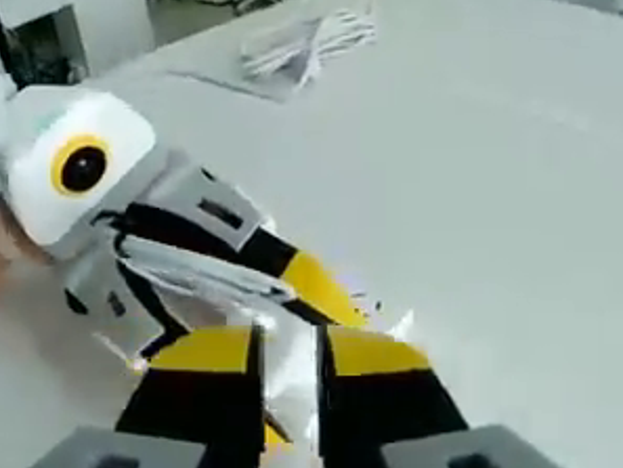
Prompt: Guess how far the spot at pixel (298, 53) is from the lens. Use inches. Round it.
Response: 20 inches

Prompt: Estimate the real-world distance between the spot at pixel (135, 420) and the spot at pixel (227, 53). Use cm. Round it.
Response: 63 centimeters

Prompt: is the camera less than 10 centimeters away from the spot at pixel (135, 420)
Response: yes

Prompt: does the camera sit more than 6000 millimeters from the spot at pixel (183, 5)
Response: no

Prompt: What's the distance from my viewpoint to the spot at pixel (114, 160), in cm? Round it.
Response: 18 centimeters

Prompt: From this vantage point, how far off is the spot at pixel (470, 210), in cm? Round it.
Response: 33 centimeters

